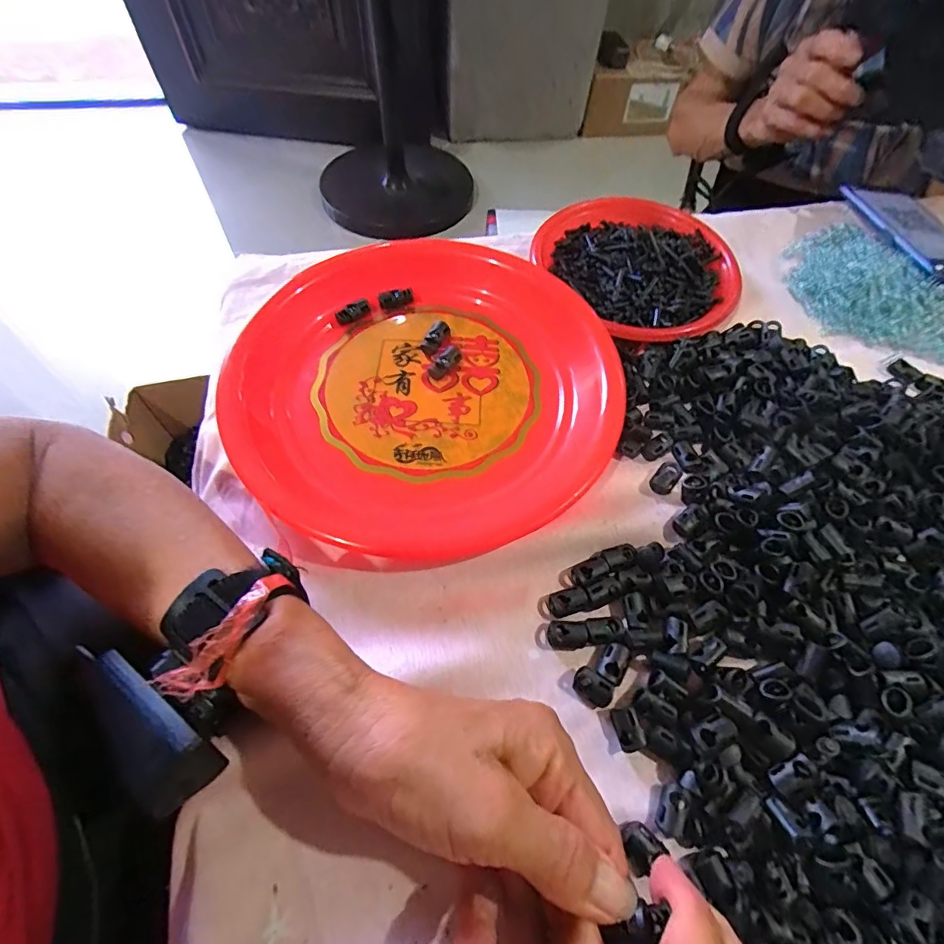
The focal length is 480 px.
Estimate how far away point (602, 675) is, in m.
0.247
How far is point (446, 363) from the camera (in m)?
0.343
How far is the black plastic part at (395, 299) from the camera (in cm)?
38.2
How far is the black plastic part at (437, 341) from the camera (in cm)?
35.5
